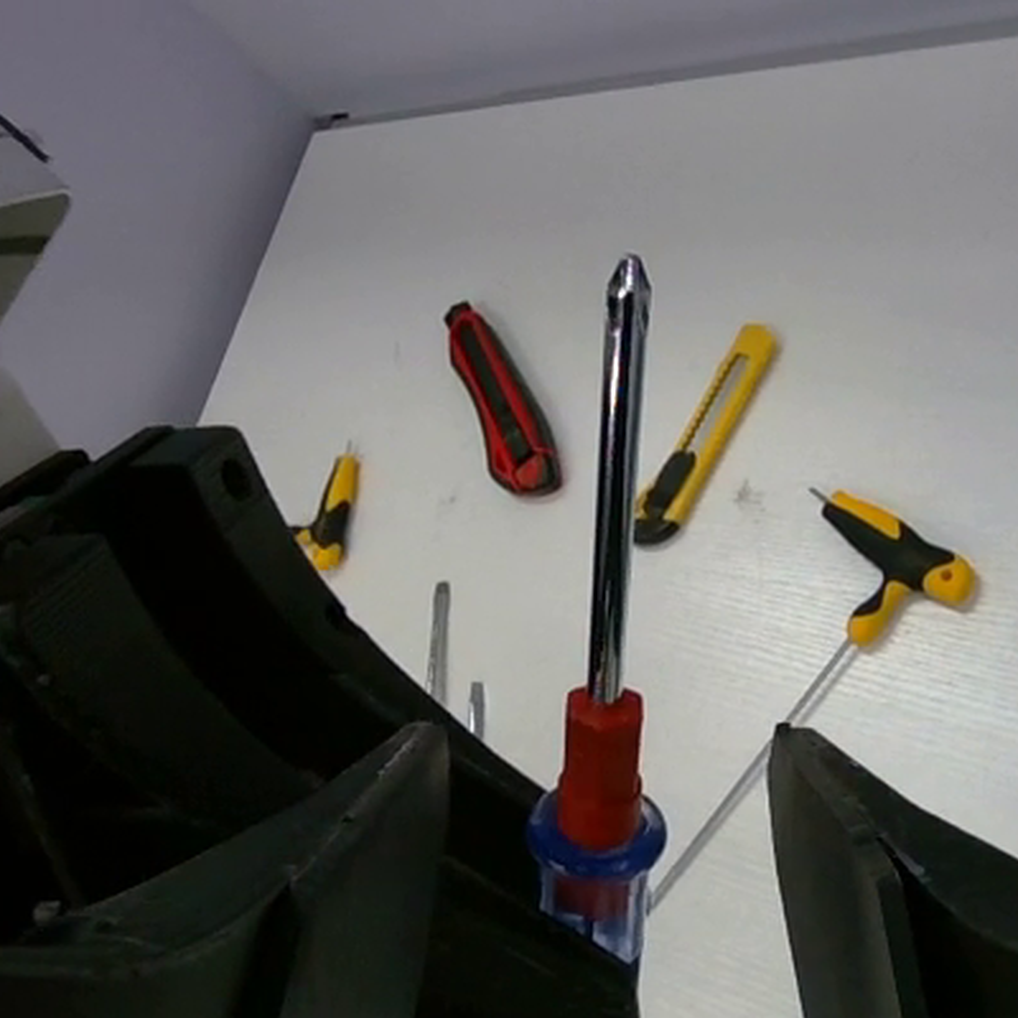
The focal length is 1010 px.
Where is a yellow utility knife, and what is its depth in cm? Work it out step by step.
Position in the image: (668, 502)
Opposite edges: (641, 542), (770, 332)
Span in pixels = √((770 − 641)² + (542 − 332)²) = 246 px
Real span ≈ 12.5 cm
Distance = focal length × real span / span in pixels = 1010 × 12.5 / 246 = 51.3 cm
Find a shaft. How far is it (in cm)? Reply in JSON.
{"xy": [813, 693], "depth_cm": 44.4}
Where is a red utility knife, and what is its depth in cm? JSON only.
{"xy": [520, 446], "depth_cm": 55.7}
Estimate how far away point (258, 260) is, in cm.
81.9
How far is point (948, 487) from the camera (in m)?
0.441
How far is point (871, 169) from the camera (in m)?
0.511
